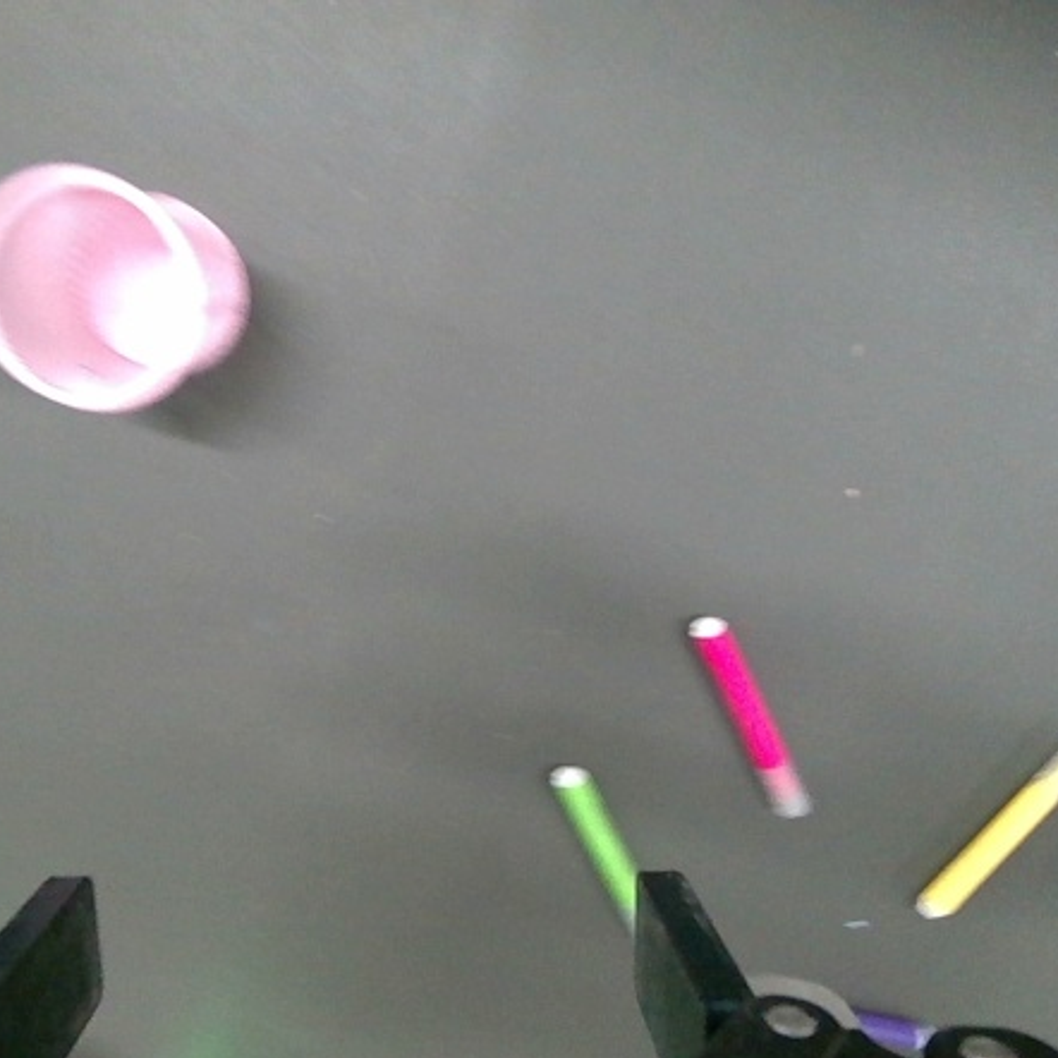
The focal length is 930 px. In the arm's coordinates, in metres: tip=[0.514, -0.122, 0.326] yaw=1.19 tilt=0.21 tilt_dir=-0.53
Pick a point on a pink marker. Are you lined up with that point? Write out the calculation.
Pink marker: at (716, 645)
Where the gripper would land: (427, 515)
Gap right in the picture ~ 0.152 m
Gap up in the picture ~ -0.071 m
Picture right, in the arm's axes = (cos(yaw), sin(yaw)) = (cos(1.19), sin(1.19)) = (0.372, 0.928)
Picture up, in the arm's axes = (-sin(yaw), cos(yaw)) = (-0.928, 0.372)
Move = gap right * picture right + gap up * picture up = 0.152 * (0.372, 0.928) + (-0.071) * (-0.928, 0.372) = (0.122, 0.115) m
Goal = tip + move = (0.514, -0.122) + (0.122, 0.115) = (0.636, -0.007) m
Distance to move = sqrt(0.122**2 + 0.115**2) = 0.168 m
Lined up (within 0.02 m)? 0.168 >= 0.02, so no
